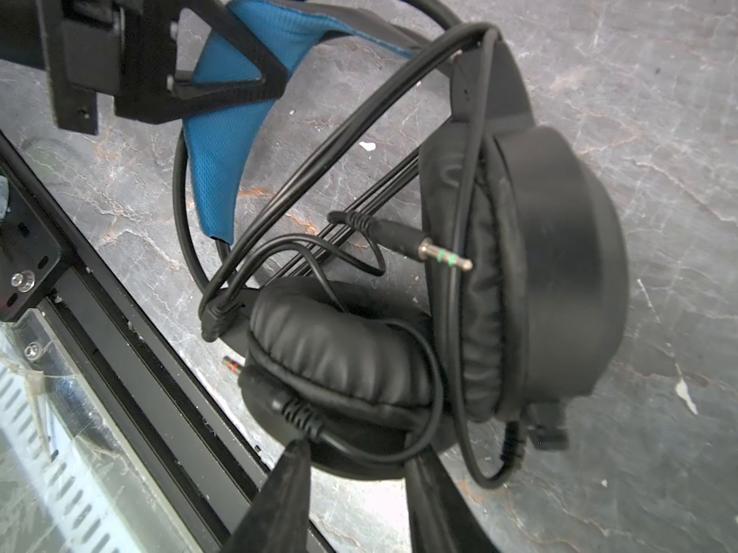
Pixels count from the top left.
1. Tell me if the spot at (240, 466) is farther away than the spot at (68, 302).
No.
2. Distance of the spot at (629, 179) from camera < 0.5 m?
Yes.
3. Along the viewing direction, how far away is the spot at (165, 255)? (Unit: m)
0.223 m.
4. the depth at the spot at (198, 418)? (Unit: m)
0.204 m.
